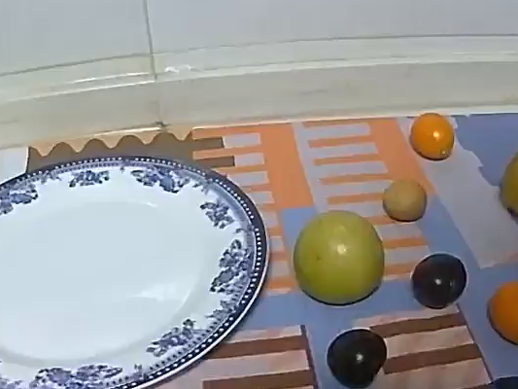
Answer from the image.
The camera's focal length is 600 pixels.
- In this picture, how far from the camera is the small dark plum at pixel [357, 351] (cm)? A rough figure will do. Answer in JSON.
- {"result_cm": 27}
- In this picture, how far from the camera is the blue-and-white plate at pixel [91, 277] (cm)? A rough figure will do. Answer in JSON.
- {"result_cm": 35}
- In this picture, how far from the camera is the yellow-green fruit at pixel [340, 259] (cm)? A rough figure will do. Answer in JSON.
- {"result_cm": 30}
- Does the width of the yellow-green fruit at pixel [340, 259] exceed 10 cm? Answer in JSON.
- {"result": false}
